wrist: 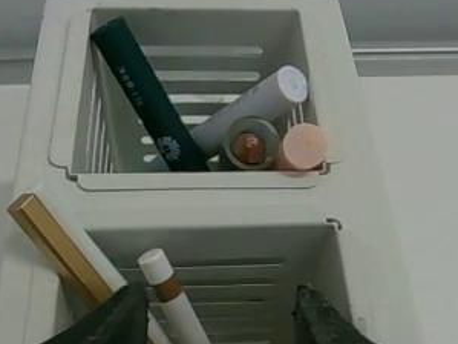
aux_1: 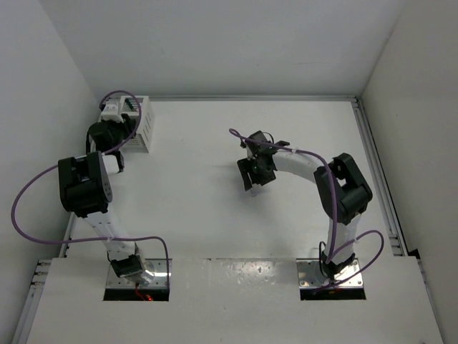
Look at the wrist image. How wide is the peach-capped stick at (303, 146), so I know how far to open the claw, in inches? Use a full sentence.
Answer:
The true width of the peach-capped stick at (303, 146) is 0.5 inches.
